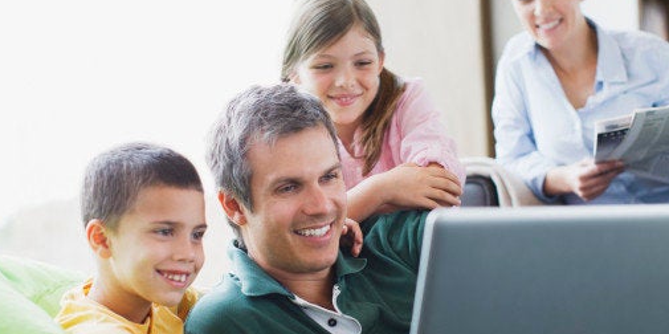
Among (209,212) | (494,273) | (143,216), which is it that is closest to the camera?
(494,273)

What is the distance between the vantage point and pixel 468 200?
2.18 metres

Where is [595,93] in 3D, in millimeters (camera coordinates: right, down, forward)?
(696, -196, 2340)

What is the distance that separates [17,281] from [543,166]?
1332 millimetres

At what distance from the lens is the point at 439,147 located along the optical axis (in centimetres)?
173

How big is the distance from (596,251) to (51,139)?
2.36 m

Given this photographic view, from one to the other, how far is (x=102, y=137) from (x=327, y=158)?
185cm

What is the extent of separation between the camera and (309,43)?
175cm

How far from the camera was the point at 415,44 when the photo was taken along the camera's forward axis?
11.9ft

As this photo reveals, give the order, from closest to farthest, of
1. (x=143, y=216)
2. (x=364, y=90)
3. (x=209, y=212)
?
(x=143, y=216)
(x=364, y=90)
(x=209, y=212)

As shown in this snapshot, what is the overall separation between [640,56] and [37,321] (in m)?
1.71

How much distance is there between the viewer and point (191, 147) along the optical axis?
10.4ft

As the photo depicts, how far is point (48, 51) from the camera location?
112 inches

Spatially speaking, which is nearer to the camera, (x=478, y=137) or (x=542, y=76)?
(x=542, y=76)

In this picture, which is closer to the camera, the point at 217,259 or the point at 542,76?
the point at 542,76

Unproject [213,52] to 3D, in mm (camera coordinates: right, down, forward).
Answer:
(-447, -425, 3286)

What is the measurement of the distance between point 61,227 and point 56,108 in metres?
0.40

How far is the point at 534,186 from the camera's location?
7.54 ft

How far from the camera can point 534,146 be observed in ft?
7.98

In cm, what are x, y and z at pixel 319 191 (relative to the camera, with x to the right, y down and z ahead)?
(-2, 4, 127)

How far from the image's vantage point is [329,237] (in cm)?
129

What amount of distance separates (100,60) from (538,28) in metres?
1.46

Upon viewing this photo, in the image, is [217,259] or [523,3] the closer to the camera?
[523,3]
